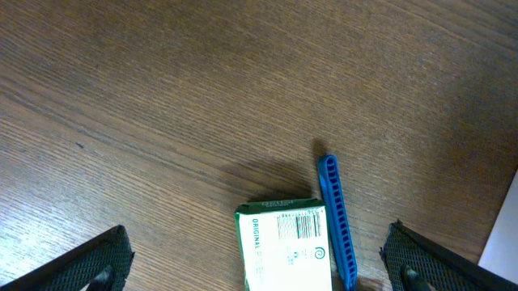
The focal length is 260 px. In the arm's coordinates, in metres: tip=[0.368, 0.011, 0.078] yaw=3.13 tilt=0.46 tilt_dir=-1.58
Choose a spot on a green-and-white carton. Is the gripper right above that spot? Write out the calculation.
Green-and-white carton: at (281, 226)
Spot straight below the gripper: (258, 197)
Gap right in the image ≈ 0.013 m
Gap up in the image ≈ -0.014 m
Image right, in the arm's axes = (cos(yaw), sin(yaw)) = (cos(3.13), sin(3.13)) = (-1.000, 0.012)
Image up, in the arm's axes = (-sin(yaw), cos(yaw)) = (-0.012, -1.000)
Move = gap right × image right + gap up × image up = 0.013 × (-1.000, 0.012) + (-0.014) × (-0.012, -1.000) = (-0.013, 0.014) m
Target = tip + move = (0.368, 0.011) + (-0.013, 0.014) = (0.355, 0.025) m
Distance to move = √((-0.013)² + 0.014²) = 0.019 m
Lined up (within 0.02 m)? 0.019 < 0.02, so yes
